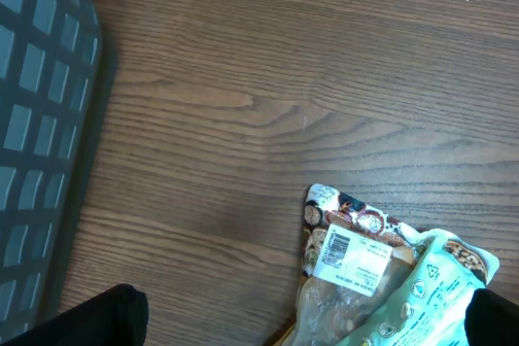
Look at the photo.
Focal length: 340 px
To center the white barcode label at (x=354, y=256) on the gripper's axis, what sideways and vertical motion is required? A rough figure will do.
4 centimeters right, then 8 centimeters down

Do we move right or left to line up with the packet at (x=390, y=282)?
Right

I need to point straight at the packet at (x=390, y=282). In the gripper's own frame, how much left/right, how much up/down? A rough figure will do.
6 centimeters right, then 10 centimeters down

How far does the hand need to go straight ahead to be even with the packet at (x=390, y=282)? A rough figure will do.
11 centimeters

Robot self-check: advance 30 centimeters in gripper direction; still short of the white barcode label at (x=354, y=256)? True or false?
False

